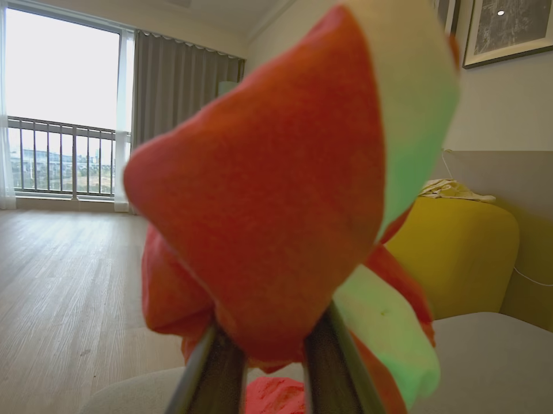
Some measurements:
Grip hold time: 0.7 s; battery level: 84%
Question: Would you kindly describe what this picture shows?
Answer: A gripper holds a soft red-orange and pale green fabric item up close in a bright room with a wooden floor, a yellow chair back and a large window.

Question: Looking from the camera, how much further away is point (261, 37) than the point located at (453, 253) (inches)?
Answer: 87.9

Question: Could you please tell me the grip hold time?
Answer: The grip hold time is 0.7 s.

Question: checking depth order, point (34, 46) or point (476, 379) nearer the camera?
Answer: point (476, 379)

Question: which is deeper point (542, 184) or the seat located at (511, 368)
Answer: point (542, 184)

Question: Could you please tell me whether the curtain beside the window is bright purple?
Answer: No, it's grey.

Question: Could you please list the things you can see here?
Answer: I can see a soft red-orange and pale green item, gripper fingers, a yellow chair back, curtains, a window, a railing, a wooden floor and a framed picture.

